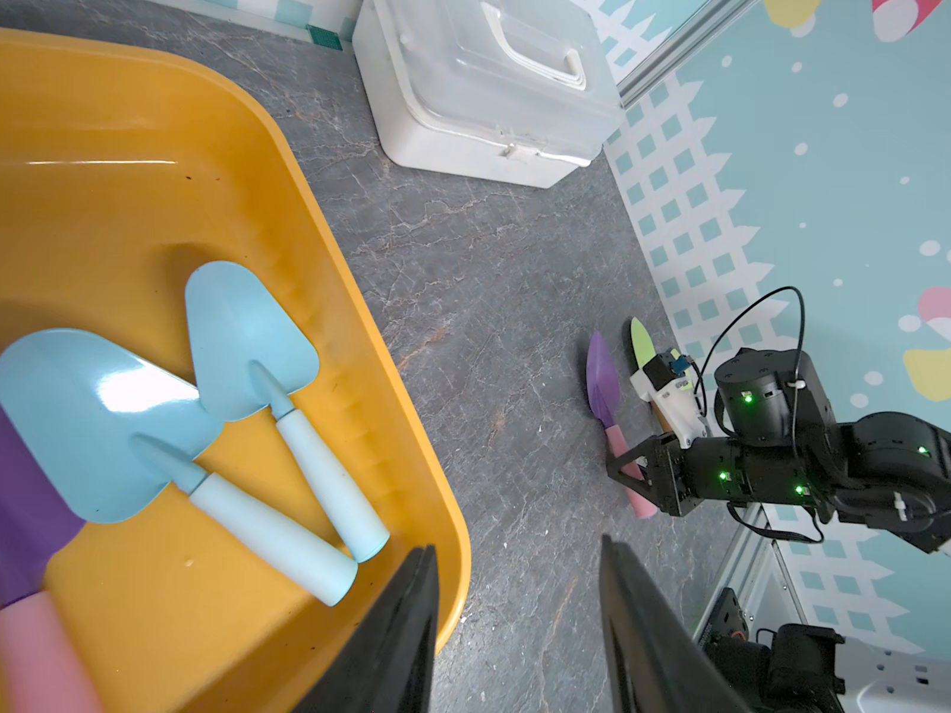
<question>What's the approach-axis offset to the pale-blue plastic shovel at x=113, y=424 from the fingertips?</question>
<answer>0.106 meters.</answer>
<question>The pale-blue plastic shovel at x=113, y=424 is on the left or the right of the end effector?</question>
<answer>Left.</answer>
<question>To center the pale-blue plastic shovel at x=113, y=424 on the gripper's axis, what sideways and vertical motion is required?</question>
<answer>Left 0.208 meters / down 0.040 meters.</answer>
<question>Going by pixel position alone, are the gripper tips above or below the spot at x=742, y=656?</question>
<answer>Above.</answer>
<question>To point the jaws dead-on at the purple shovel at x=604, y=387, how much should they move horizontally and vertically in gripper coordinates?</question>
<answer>Right 0.117 meters / down 0.185 meters.</answer>
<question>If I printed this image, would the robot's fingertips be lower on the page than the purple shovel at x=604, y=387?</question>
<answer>Yes.</answer>
